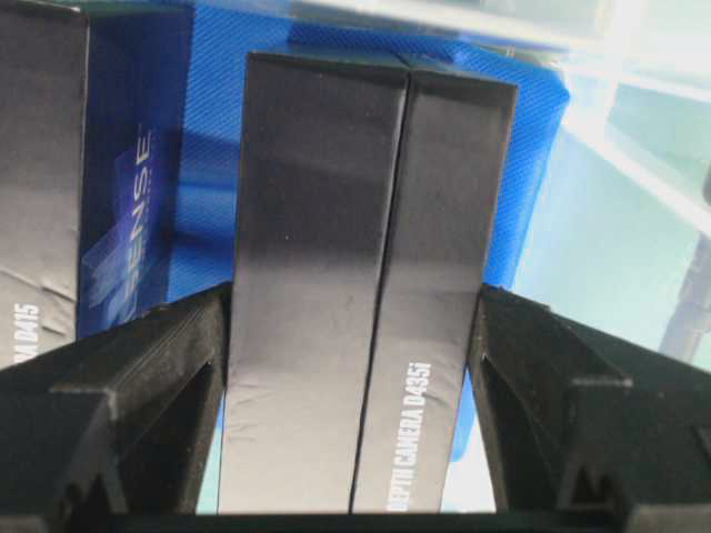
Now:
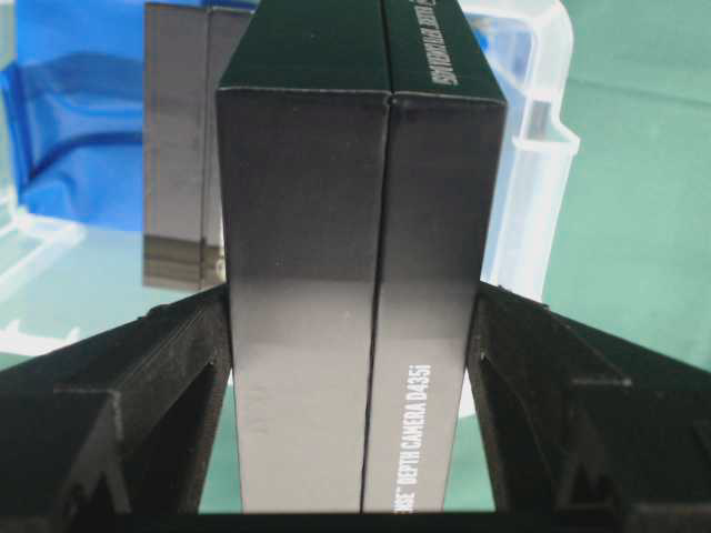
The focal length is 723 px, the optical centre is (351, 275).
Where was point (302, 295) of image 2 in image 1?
moved
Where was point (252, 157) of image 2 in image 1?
moved
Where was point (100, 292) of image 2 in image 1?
out of view
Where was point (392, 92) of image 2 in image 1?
moved
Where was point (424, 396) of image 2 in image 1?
moved
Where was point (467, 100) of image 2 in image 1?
moved
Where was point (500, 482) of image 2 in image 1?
on the gripper
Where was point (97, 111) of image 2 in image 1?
out of view
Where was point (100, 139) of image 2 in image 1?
out of view
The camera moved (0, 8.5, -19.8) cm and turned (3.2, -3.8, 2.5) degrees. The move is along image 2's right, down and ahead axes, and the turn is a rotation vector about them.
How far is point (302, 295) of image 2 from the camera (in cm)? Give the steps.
Match in image 1: it moved, so can't triangulate
Estimated depth ≈ 13.3 cm
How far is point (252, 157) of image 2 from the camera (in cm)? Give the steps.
Match in image 1: it moved, so can't triangulate
Estimated depth ≈ 11.7 cm
